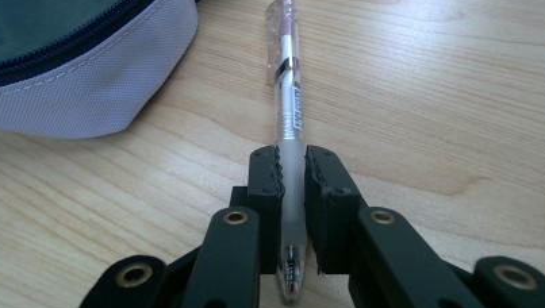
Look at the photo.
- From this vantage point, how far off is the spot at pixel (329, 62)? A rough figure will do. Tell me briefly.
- I'd estimate 14 cm.
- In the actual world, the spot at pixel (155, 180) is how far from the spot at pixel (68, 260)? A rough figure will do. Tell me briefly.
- Roughly 4 cm.
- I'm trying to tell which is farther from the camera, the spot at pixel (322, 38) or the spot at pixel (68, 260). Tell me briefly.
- The spot at pixel (322, 38), by depth.
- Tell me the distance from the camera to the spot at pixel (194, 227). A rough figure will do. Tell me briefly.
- About 11 cm from the camera.
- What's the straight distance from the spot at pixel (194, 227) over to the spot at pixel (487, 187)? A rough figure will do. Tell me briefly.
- approx 11 cm
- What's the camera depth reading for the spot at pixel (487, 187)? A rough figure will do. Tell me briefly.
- Looks like 11 cm.
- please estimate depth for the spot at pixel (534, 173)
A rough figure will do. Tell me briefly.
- I'd estimate 12 cm.
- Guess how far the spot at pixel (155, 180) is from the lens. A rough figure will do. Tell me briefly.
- Depth: 12 cm.
